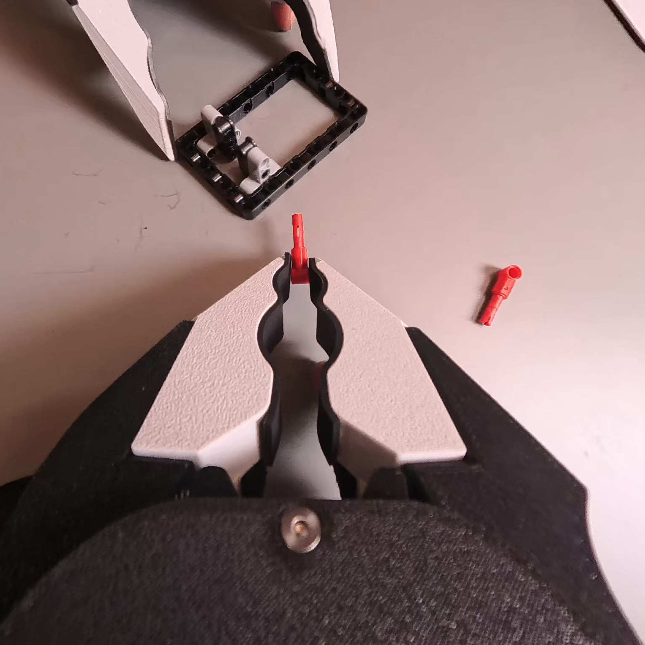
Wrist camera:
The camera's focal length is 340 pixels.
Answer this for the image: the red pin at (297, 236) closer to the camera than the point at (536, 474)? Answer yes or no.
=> no
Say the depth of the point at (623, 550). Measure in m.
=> It's roughly 0.156 m from the lens.
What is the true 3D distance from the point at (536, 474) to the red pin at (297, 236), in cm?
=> It's about 11.2 cm.
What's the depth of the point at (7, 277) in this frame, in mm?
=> It's 150 mm away.
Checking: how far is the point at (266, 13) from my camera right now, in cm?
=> 18.6 cm.
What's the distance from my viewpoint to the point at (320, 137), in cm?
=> It's roughly 16.8 cm from the lens.
